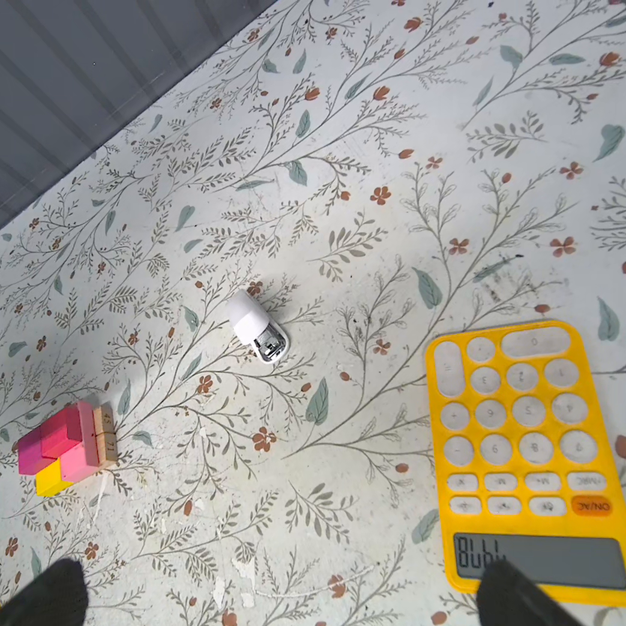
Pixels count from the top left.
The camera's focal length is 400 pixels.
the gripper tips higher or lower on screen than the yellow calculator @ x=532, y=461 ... lower
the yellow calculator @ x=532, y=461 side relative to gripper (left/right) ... right
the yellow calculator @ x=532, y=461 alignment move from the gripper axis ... right 5.4 inches / down 2.4 inches
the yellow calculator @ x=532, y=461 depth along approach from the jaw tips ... 4.2 inches
